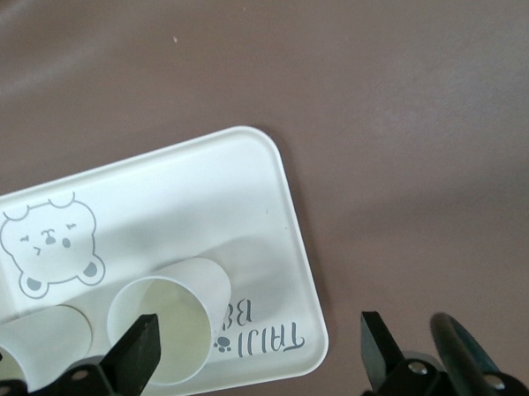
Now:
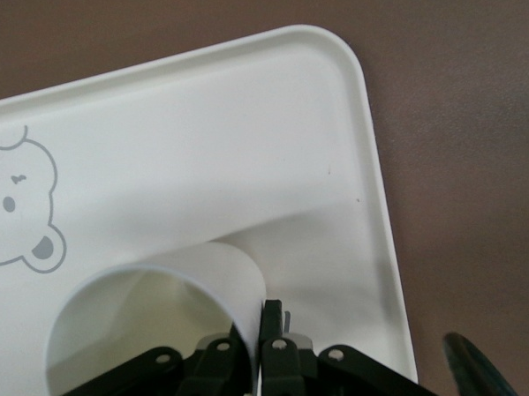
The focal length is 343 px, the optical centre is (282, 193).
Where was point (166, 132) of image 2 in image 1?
[163, 192]
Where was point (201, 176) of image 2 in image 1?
[188, 218]
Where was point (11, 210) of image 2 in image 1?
[68, 246]
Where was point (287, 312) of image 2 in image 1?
[248, 300]
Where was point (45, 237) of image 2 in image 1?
[91, 262]
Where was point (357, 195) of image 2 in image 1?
[284, 225]
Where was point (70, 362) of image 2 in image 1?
[122, 333]
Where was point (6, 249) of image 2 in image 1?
[66, 271]
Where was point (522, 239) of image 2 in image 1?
[386, 245]
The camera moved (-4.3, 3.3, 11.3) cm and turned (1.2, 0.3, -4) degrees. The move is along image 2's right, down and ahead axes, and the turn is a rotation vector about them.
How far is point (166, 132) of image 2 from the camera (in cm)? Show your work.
In image 1: (163, 192)
Lens distortion: small
Without the rotation = (163, 192) rotated by (-1.2, -0.3, 4) degrees = (161, 191)
Parallax in y = 191 − 132 = 59 px
Pixels from centre = 191 − 193 = -2 px
Depth = (focal length × move down − pixels from centre × move ahead) ÷ parallax = (343 × 3.3 − (-2) × 11.3) ÷ 59 = (1131.9 − (-22.6)) ÷ 59 = 1154.5 ÷ 59 = 19.6 cm
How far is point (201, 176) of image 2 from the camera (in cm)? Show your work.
In image 1: (188, 218)
Lens distortion: small
Without the rotation = (188, 218) rotated by (-1.2, -0.3, 4) degrees = (184, 219)
Parallax in y = 219 − 176 = 43 px
Pixels from centre = 219 − 193 = 26 px
Depth = (focal length × move down − pixels from centre × move ahead) ÷ parallax = (343 × 3.3 − 26 × 11.3) ÷ 43 = (1131.9 − 293.8) ÷ 43 = 838.1 ÷ 43 = 19.5 cm
